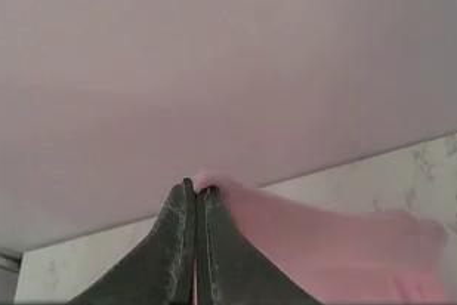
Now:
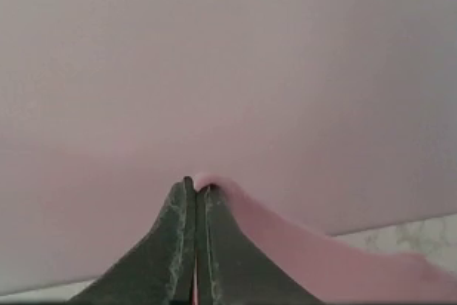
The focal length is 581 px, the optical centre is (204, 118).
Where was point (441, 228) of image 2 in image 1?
out of view
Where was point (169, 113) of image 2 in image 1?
[185, 41]
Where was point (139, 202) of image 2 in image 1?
[170, 138]
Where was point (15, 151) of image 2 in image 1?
[36, 100]
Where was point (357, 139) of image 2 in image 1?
[392, 48]
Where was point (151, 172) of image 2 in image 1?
[177, 106]
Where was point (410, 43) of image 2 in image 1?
out of view
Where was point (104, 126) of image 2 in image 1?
[120, 63]
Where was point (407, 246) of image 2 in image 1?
out of view
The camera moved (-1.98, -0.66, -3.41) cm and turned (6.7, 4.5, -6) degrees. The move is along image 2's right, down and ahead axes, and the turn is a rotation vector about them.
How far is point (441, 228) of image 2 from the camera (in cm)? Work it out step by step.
Match in image 1: out of view, so can't triangulate
Depth ≈ 63.3 cm
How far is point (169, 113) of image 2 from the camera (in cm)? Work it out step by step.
Match in image 1: (185, 41)
Lens distortion: small
Without the rotation = (185, 41) rotated by (-6.7, -4.5, 6) degrees = (144, 105)
Shift in x = 144 - 169 = -25 px
Pixels from centre = 144 - 204 = -60 px
Depth = (focal length · move right - pixels from centre · move ahead) / shift = (581 · (-1.98) - (-60) · (-3.41)) / (-25) = (-1150.38 - 204.6) / (-25) = -1354.98 / (-25) = 54.2 cm
